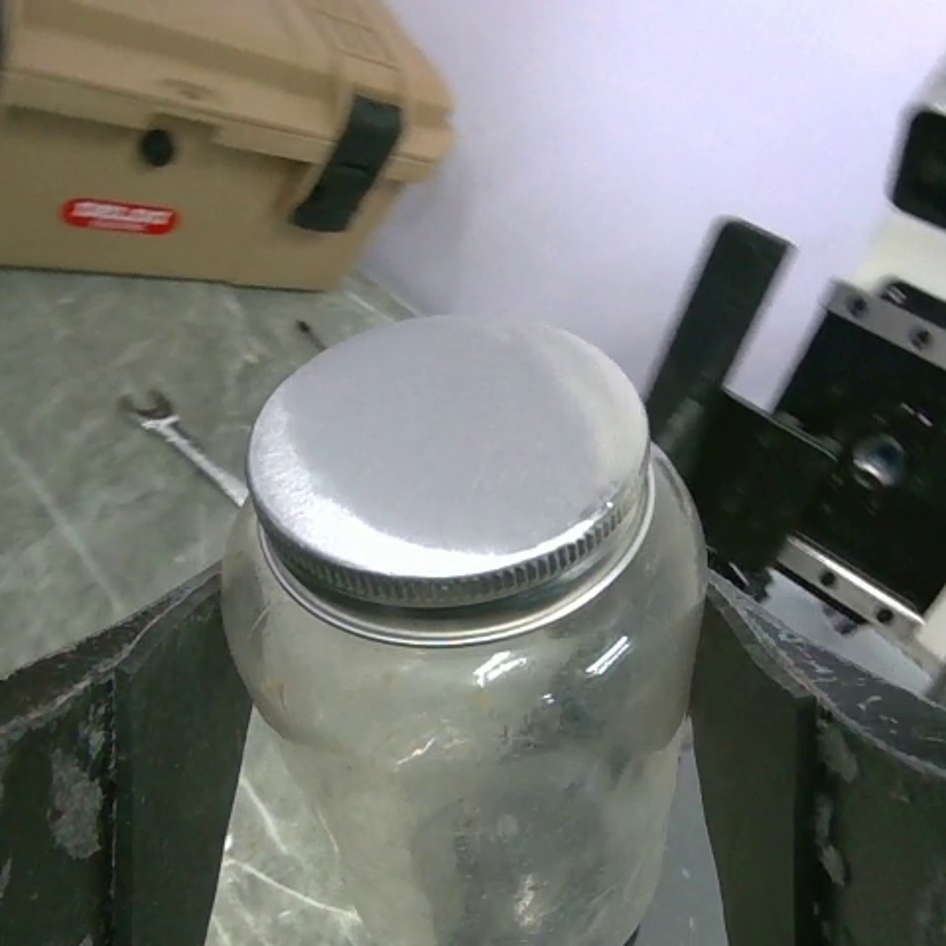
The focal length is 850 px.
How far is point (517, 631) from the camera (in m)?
0.104
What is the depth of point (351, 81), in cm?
57.4
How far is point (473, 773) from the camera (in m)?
0.111
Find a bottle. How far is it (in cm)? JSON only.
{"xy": [462, 566], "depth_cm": 9.7}
